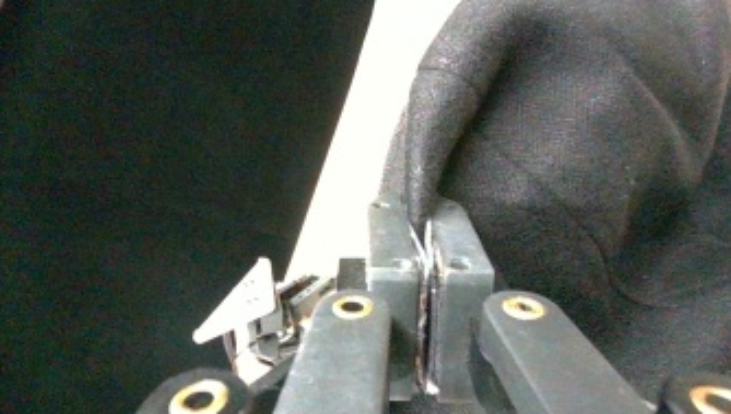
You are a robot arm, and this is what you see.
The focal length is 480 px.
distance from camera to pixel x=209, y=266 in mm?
1231 millimetres
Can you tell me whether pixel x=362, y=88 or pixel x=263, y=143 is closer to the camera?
pixel x=362, y=88
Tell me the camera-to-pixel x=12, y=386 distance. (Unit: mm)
1064 millimetres
